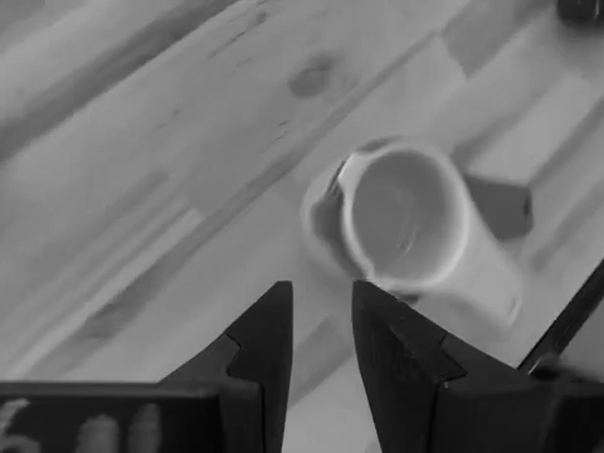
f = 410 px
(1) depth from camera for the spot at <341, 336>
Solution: 10.1 inches
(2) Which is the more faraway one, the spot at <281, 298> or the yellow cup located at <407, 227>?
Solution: The yellow cup located at <407, 227>
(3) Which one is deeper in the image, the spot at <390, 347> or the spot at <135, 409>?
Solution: The spot at <390, 347>
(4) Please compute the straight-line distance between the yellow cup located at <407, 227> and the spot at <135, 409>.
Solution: 8.5 inches
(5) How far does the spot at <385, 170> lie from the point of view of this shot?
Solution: 8.6 inches
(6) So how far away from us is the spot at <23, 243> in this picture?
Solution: 8.0 inches
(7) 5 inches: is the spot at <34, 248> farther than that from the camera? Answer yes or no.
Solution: Yes
